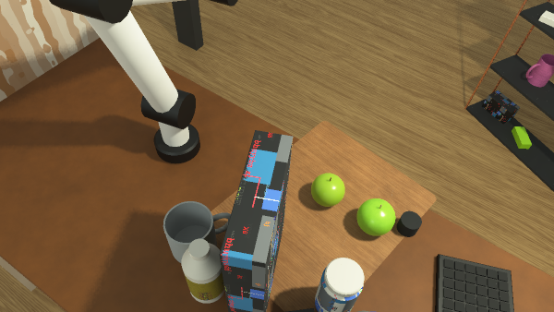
the jar at (339, 288) ↔ the cap at (409, 223) distance: 0.245 m
farther one between the jar at (339, 288) and the cap at (409, 223): the cap
relative depth the point at (199, 51) wrt the point at (27, 149): 1.230 m
nearest pick (the point at (275, 217), the point at (120, 227)): the point at (275, 217)
viewer distance to the point at (468, 271): 0.756 m
the point at (431, 31) range from camera: 2.312 m
distance from camera to the point at (219, 222): 0.816 m
